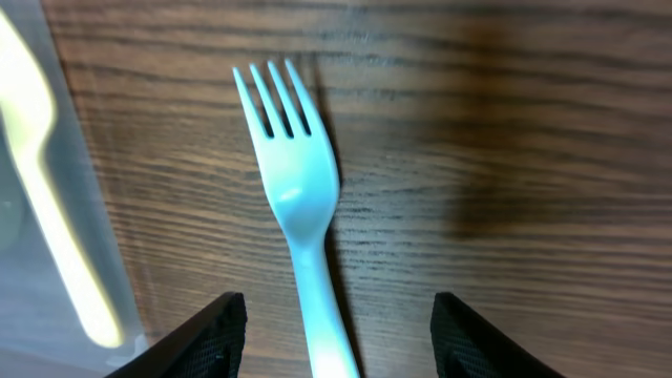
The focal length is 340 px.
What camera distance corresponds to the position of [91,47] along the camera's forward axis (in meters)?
0.109

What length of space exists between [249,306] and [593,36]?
146 mm

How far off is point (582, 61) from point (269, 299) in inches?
5.13

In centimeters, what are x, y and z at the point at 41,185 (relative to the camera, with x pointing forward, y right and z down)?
(12.2, -10.6, -0.1)

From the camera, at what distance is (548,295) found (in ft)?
0.361

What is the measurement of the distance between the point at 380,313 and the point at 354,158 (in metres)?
0.064

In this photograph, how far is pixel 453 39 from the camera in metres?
0.084

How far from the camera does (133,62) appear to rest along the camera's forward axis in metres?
0.108

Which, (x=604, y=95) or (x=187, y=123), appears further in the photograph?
(x=187, y=123)

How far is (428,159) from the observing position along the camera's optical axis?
99 mm

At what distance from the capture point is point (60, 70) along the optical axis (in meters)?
0.113

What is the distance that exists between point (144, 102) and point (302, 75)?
57 mm

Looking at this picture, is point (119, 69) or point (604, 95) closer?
point (604, 95)

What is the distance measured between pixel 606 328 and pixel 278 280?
11.4cm

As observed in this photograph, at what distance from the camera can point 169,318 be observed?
163 mm

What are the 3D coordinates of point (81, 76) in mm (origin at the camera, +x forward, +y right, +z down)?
(114, -85, -38)

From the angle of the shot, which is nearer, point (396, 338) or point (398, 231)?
point (398, 231)

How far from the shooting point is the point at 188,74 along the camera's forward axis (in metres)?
0.105

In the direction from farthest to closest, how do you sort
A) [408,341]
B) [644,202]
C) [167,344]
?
[408,341]
[644,202]
[167,344]

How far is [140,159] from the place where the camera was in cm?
12.4

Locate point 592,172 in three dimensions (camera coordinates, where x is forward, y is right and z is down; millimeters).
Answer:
(90, 70, -4)

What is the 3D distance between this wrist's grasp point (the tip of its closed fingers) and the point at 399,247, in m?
0.034

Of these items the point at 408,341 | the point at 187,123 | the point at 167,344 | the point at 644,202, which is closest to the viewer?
the point at 167,344

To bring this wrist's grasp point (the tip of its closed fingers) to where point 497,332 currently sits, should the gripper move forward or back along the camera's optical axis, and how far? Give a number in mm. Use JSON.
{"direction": "back", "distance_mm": 26}

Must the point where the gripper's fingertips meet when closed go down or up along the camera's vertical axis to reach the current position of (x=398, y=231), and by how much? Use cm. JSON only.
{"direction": "up", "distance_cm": 2.0}

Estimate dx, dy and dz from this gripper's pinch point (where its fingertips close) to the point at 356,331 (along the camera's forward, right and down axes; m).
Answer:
(0.043, 0.010, 0.023)

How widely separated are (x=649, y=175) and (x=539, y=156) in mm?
27
